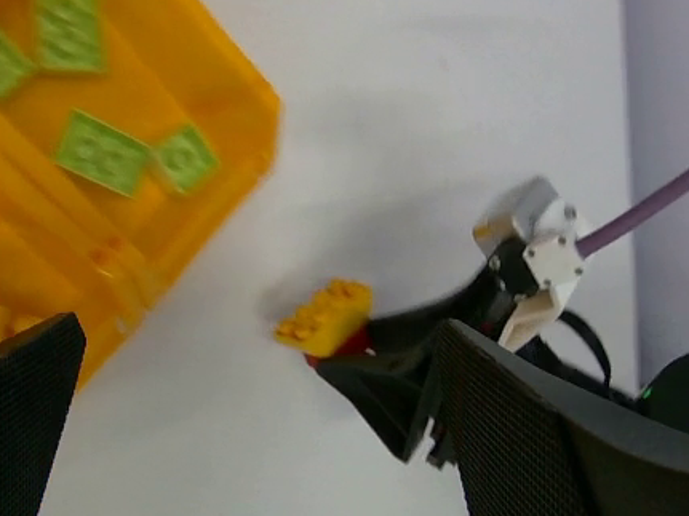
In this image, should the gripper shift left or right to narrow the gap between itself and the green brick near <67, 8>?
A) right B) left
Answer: B)
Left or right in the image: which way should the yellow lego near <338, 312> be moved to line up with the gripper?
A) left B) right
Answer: A)
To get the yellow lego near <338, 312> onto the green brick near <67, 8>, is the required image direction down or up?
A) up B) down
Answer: A)
